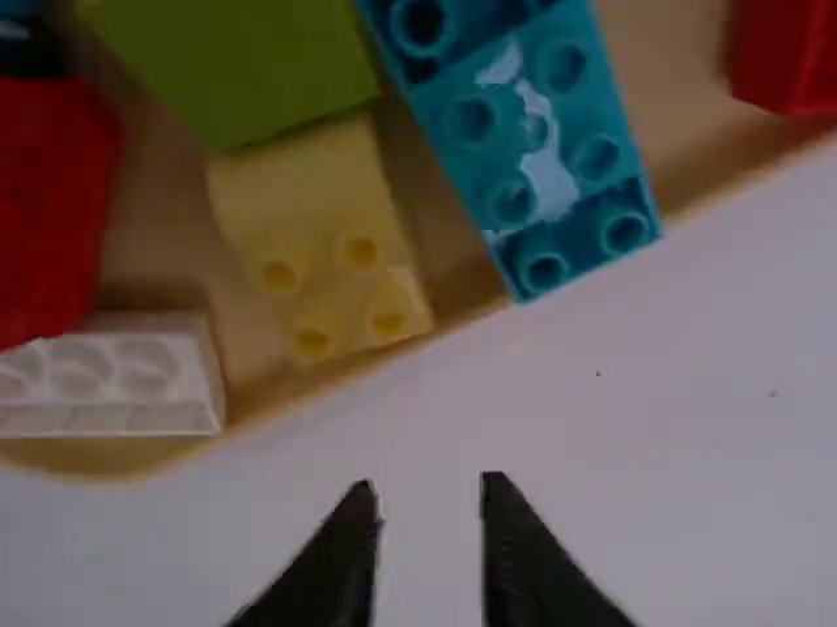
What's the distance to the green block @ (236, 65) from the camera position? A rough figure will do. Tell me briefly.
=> I'd say 0.08 m.
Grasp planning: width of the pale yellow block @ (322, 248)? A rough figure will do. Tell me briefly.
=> I'd say 0.03 m.
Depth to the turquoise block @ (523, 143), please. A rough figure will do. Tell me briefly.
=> Approximately 0.09 m.
